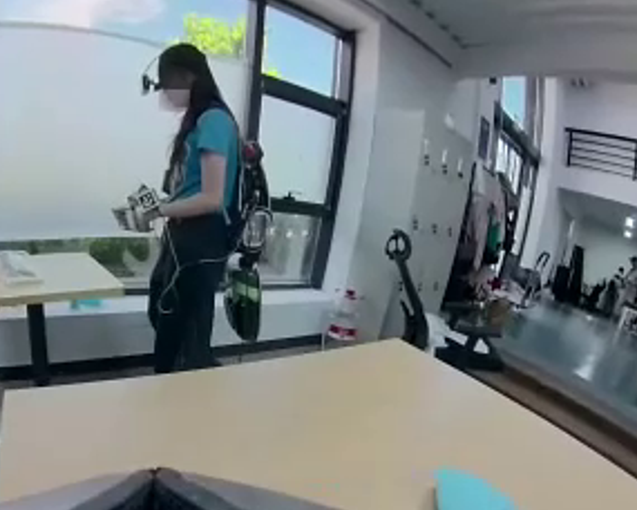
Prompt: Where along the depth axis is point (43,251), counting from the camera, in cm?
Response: roughly 151.0 cm

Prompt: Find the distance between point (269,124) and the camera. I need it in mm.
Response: roughly 2491 mm

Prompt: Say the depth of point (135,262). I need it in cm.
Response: roughly 196.4 cm

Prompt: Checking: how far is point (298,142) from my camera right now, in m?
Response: roughly 2.712 m

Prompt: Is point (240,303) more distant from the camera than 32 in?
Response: yep

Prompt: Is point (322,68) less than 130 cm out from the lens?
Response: nope

